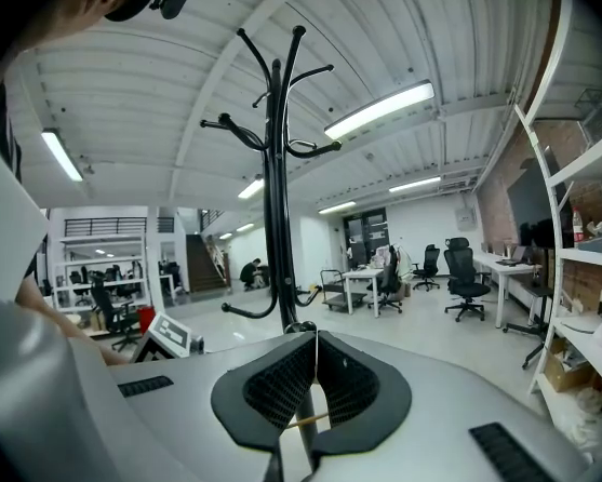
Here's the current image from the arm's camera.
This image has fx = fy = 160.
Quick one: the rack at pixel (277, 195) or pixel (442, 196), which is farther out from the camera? Pixel (442, 196) is the more distant one.
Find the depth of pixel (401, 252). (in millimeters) I'd say 2457 millimeters.
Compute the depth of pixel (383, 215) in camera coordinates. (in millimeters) Roughly 4977 millimeters.
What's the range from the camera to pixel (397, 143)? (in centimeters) Roughly 233.0 centimeters.
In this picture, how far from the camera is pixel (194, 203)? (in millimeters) About 3686 millimeters.
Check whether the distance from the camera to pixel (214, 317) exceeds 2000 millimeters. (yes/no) yes
